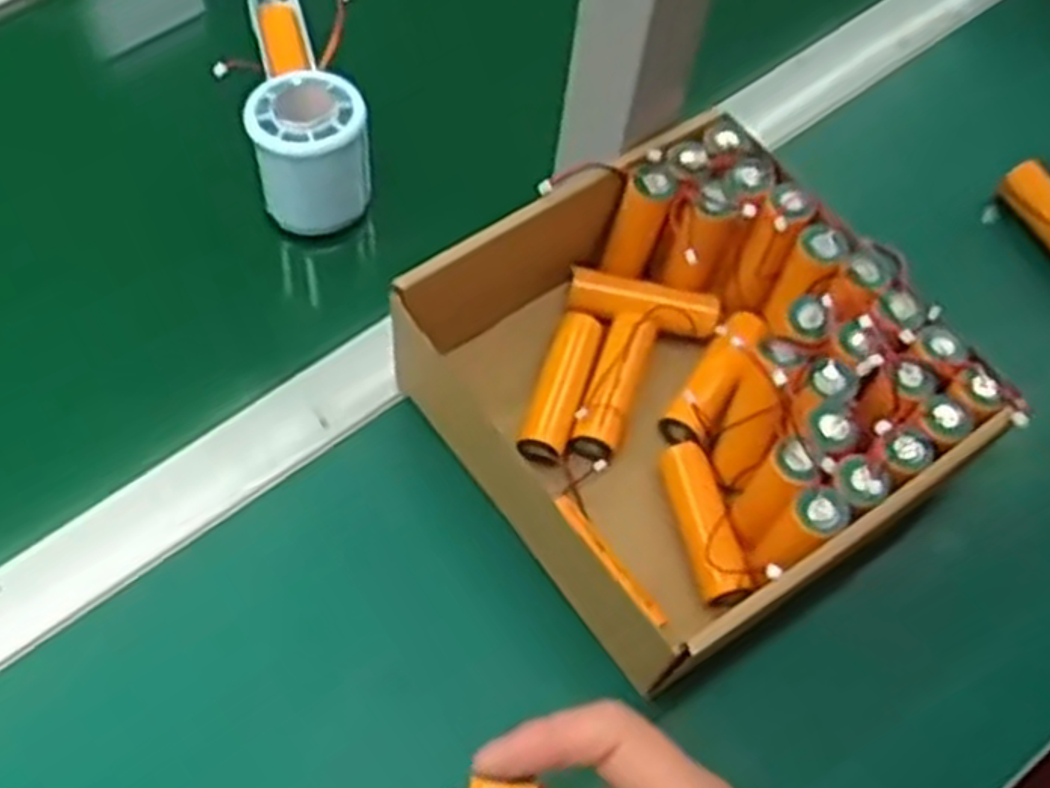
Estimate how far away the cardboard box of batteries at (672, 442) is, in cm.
46.5
